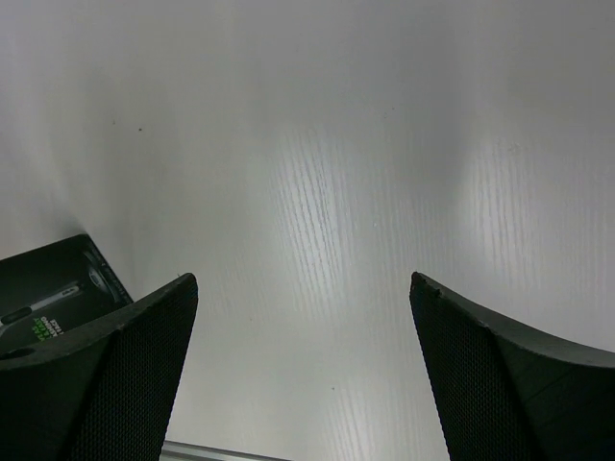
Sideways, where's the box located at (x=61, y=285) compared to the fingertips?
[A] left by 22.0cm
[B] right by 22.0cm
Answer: [A] left by 22.0cm
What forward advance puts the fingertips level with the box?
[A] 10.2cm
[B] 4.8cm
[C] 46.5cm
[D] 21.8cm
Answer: [A] 10.2cm
